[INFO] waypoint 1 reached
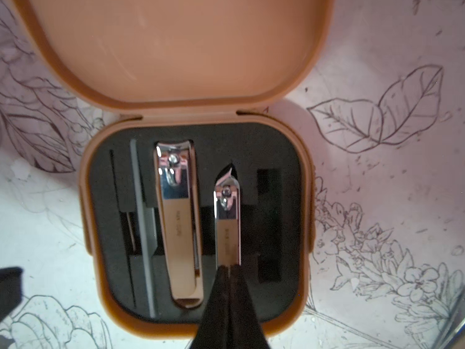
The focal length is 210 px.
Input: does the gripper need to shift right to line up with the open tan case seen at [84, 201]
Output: No
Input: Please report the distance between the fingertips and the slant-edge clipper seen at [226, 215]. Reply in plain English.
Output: Estimated at 2.6 centimeters.
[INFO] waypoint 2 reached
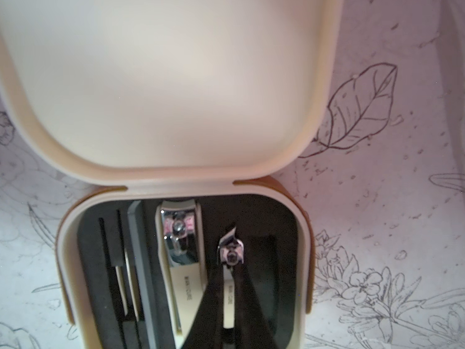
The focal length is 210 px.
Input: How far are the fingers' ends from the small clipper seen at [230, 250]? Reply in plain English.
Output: It measures 1.1 centimeters.
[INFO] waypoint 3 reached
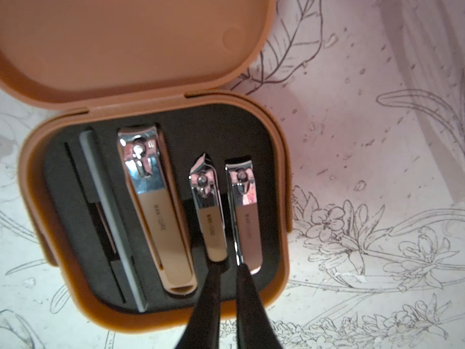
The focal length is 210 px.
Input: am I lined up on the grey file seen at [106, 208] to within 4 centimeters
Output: No
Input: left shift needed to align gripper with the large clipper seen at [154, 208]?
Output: Yes
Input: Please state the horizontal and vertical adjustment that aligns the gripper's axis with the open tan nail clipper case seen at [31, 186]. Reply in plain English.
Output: 8.0 centimeters left and 4.1 centimeters up in the gripper's own frame.
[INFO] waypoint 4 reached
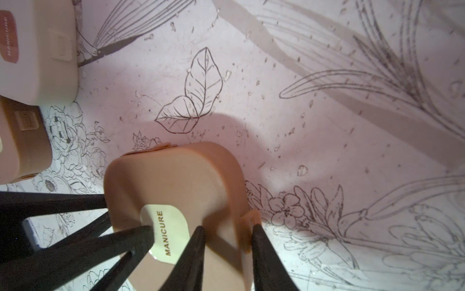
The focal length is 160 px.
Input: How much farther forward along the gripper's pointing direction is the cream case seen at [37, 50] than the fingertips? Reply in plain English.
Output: The cream case seen at [37, 50]: 8.8 centimeters.
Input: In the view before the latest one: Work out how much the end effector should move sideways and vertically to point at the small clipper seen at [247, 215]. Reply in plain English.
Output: Needs 0.8 centimeters right and 2.3 centimeters up to point at the small clipper seen at [247, 215].
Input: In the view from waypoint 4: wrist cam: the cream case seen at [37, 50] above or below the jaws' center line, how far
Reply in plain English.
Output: 9.1 centimeters up in the wrist view.
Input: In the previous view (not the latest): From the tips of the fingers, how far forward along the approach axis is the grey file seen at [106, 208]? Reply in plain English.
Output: Looks like 1.0 centimeters.
